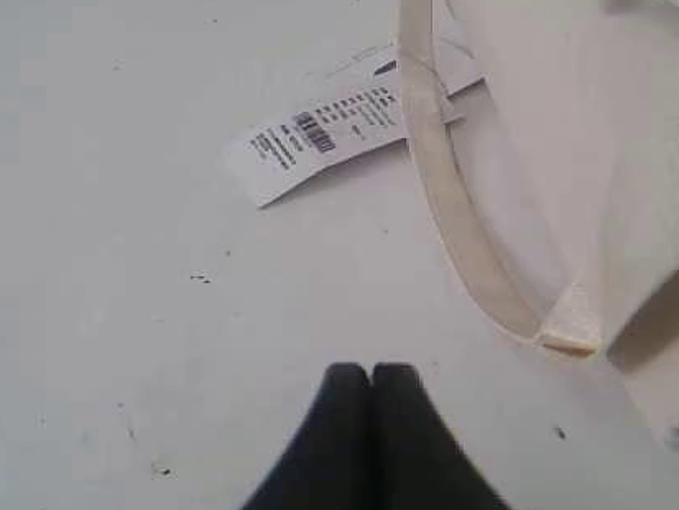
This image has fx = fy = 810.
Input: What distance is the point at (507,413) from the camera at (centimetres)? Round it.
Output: 25
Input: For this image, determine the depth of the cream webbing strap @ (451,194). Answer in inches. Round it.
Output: 13
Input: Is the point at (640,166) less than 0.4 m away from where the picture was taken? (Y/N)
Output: Y.
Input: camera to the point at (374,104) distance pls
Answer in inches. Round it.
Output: 15
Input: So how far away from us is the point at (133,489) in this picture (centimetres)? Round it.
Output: 25
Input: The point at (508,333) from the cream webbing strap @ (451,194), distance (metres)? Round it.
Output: 0.08
